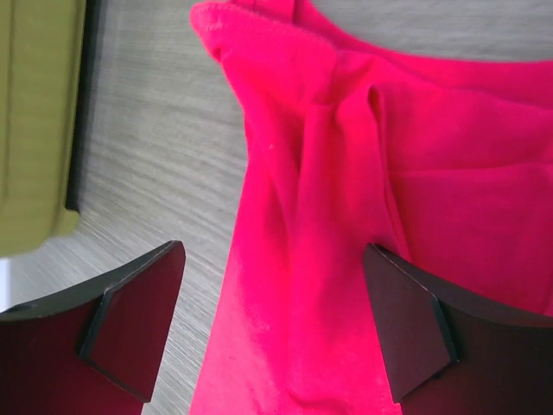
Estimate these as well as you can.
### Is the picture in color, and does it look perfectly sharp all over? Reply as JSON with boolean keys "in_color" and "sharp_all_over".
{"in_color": true, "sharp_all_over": false}

### Let me know the depth of point (454, 332). Answer in centimetres. Digits only.
7.3

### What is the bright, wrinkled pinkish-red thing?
A piece of cloth

### Find the depth of the bunched red cloth near (346, 198). Answer in centimetres. Digits only.
14.4

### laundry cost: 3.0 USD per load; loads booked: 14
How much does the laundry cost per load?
The laundry costs 3.0 USD per load.

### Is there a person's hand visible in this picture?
No, there is no hand in view.

